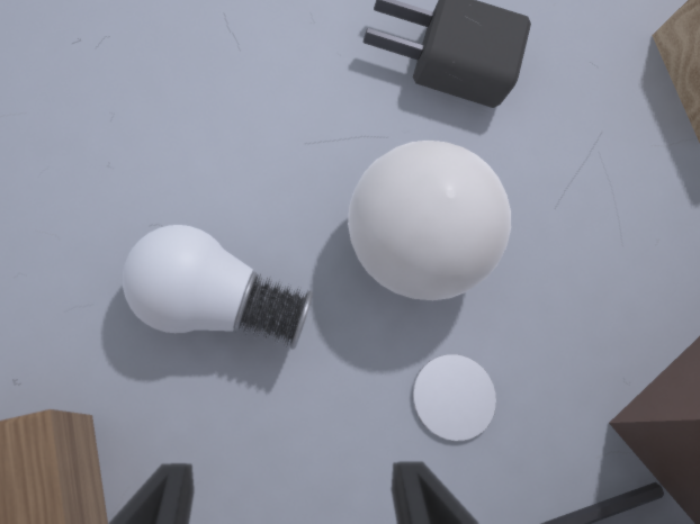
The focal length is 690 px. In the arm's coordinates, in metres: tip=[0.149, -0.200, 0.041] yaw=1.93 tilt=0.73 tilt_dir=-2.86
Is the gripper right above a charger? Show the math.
Charger: at (460, 46)
Going straight down, the gripper lands at: (272, 460)
Gap right in the picture: about 0.054 m
Gap up in the picture: about 0.116 m
Picture right, in the arm's axes = (cos(yaw), sin(yaw)) = (cos(1.93), sin(1.93)) = (-0.352, 0.936)
Picture up, in the arm's axes = (-sin(yaw), cos(yaw)) = (-0.936, -0.352)
Move = gap right * picture right + gap up * picture up = 0.054 * (-0.352, 0.936) + 0.116 * (-0.936, -0.352) = (-0.128, 0.010) m
Target = tip + move = (0.149, -0.200) + (-0.128, 0.010) = (0.021, -0.190) m
Length of the move = sqrt((-0.128)^2 + 0.010^2) = 0.128 m
Lined up (within 0.02 m)? 0.128 >= 0.02, so no
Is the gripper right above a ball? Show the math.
Ball: at (429, 220)
Going straight down, the gripper lands at: (272, 460)
Gap right in the picture: about 0.036 m
Gap up in the picture: about 0.055 m
Picture right, in the arm's axes = (cos(yaw), sin(yaw)) = (cos(1.93), sin(1.93)) = (-0.352, 0.936)
Picture up, in the arm's axes = (-sin(yaw), cos(yaw)) = (-0.936, -0.352)
Move = gap right * picture right + gap up * picture up = 0.036 * (-0.352, 0.936) + 0.055 * (-0.936, -0.352) = (-0.064, 0.014) m
Target = tip + move = (0.149, -0.200) + (-0.064, 0.014) = (0.085, -0.186) m
Length of the move = sqrt((-0.064)^2 + 0.014^2) = 0.066 m
Lined up (within 0.02 m)? 0.066 >= 0.02, so no
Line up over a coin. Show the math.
Coin: at (454, 397)
Going straight down, the gripper lands at: (272, 460)
Gap right in the picture: about 0.050 m
Gap up in the picture: about 0.016 m
Picture right, in the arm's axes = (cos(yaw), sin(yaw)) = (cos(1.93), sin(1.93)) = (-0.352, 0.936)
Picture up, in the arm's axes = (-sin(yaw), cos(yaw)) = (-0.936, -0.352)
Move = gap right * picture right + gap up * picture up = 0.050 * (-0.352, 0.936) + 0.016 * (-0.936, -0.352) = (-0.033, 0.041) m
Target = tip + move = (0.149, -0.200) + (-0.033, 0.041) = (0.116, -0.159) m
Length of the move = sqrt((-0.033)^2 + 0.041^2) = 0.053 m
Lined up before moving (within 0.02 m)? 0.053 >= 0.02, so no
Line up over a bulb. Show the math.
Bulb: at (205, 288)
Going straight down, the gripper lands at: (272, 460)
Gap right in the picture: about -0.018 m
Gap up in the picture: about 0.041 m
Picture right, in the arm's axes = (cos(yaw), sin(yaw)) = (cos(1.93), sin(1.93)) = (-0.352, 0.936)
Picture up, in the arm's axes = (-sin(yaw), cos(yaw)) = (-0.936, -0.352)
Move = gap right * picture right + gap up * picture up = -0.018 * (-0.352, 0.936) + 0.041 * (-0.936, -0.352) = (-0.032, -0.031) m
Target = tip + move = (0.149, -0.200) + (-0.032, -0.031) = (0.117, -0.231) m
Length of the move = sqrt((-0.032)^2 + (-0.031)^2) = 0.045 m
Lined up before moving (within 0.02 m)? 0.045 >= 0.02, so no
